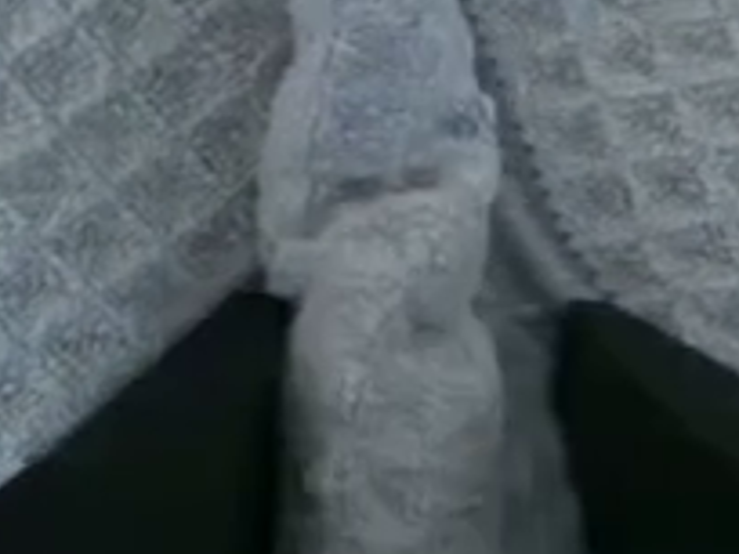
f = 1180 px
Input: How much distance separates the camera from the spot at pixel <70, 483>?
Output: 69 millimetres.
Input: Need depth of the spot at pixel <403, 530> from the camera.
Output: 93 millimetres.
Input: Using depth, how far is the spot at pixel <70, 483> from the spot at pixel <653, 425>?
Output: 42 millimetres.
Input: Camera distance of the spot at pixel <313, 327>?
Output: 96 millimetres.
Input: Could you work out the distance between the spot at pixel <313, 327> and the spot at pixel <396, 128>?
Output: 20 millimetres.
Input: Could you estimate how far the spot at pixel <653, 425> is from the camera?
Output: 87 millimetres.
